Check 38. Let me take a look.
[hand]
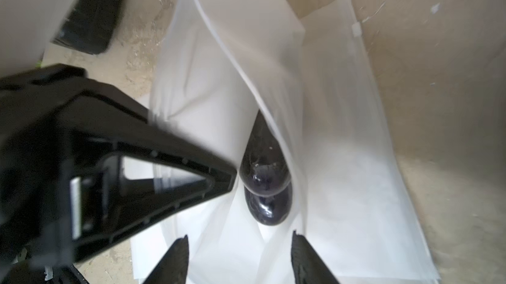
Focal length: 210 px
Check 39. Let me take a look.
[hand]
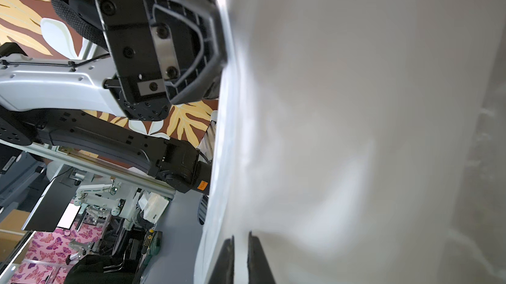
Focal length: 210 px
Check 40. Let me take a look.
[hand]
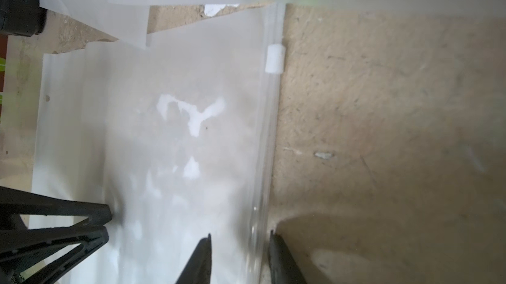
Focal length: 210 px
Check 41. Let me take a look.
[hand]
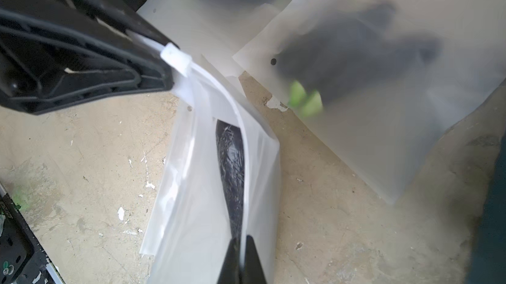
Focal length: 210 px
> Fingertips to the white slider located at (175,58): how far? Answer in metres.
roughly 0.087 metres
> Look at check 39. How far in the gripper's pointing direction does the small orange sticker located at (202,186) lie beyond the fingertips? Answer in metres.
roughly 0.296 metres
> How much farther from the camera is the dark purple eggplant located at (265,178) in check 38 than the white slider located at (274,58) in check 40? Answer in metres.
0.027 metres
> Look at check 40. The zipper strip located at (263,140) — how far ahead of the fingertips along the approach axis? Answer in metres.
roughly 0.027 metres
